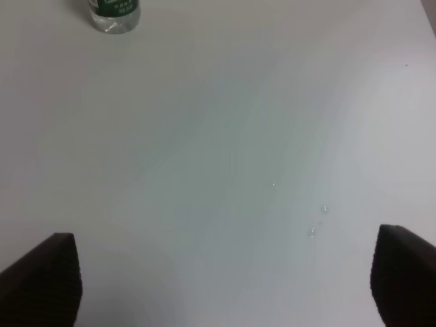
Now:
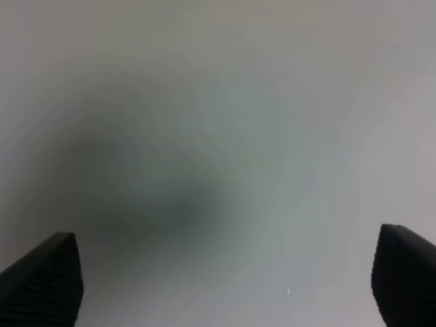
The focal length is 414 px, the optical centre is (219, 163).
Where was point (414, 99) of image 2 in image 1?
[294, 83]
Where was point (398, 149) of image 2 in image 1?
[286, 108]
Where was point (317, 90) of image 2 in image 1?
[234, 79]
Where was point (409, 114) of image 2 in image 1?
[292, 91]
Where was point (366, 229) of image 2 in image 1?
[268, 151]
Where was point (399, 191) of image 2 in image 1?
[288, 130]
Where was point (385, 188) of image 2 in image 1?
[279, 129]
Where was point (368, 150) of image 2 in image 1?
[268, 109]
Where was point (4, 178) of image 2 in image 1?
[23, 126]
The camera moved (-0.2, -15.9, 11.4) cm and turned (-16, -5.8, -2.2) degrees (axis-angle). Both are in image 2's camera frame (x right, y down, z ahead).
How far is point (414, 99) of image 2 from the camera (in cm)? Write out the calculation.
Same point in image 1: (294, 83)
Lens distortion: small
With the camera's turn undone = (294, 83) rotated by (16, 5.8, 2.2) degrees = (354, -47)
Parallax in y = -47 − 99 = -146 px
Pixels from centre = -47 − 163 = -210 px
Depth = (focal length × move down − pixels from centre × move ahead) / parallax = (414 × (-15.9) − (-210) × 11.4) / (-146) = (-6582.6 − (-2394)) / (-146) = -4188.6 / (-146) = 28.7 cm
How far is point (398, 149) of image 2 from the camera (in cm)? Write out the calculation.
Same point in image 1: (286, 108)
Lens distortion: small
With the camera's turn undone = (286, 108) rotated by (16, 5.8, 2.2) degrees = (342, -17)
Parallax in y = -17 − 149 = -166 px
Pixels from centre = -17 − 163 = -180 px
Depth = (focal length × move down − pixels from centre × move ahead) / parallax = (414 × (-15.9) − (-180) × 11.4) / (-166) = (-6582.6 − (-2052)) / (-166) = -4530.6 / (-166) = 27.3 cm
